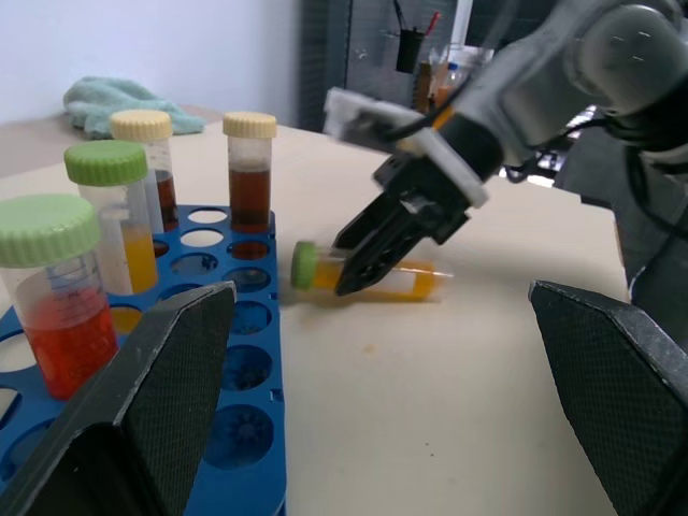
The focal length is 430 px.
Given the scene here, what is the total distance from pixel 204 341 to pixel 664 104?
26.7cm

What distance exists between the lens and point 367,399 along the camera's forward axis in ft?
0.767

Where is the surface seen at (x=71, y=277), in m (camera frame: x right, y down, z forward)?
(-0.093, 0.007, 0.143)

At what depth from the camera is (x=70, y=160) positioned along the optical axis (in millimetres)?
187

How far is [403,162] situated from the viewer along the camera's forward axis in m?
0.264

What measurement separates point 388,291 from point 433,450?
0.401 feet

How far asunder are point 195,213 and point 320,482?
0.736 feet

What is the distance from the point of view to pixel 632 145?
0.274 m

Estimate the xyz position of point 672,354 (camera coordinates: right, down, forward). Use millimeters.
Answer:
(49, 14, 63)

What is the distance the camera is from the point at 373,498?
0.186 meters

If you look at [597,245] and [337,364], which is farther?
[597,245]

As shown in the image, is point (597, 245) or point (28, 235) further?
point (597, 245)

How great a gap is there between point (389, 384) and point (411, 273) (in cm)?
8.8

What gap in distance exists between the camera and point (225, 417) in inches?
6.73

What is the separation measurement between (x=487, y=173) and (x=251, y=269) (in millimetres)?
157

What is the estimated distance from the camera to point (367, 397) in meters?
0.235

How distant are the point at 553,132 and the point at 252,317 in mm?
207

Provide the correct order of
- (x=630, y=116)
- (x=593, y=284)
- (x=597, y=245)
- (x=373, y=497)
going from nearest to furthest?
(x=373, y=497) → (x=630, y=116) → (x=593, y=284) → (x=597, y=245)

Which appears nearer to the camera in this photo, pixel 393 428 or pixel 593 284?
pixel 393 428

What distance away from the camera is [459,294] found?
33.2cm

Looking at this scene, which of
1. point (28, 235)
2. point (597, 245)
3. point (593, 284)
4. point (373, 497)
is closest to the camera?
point (28, 235)

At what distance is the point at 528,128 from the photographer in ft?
0.831

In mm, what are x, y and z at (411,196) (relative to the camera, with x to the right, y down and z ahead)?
(41, -38, 260)
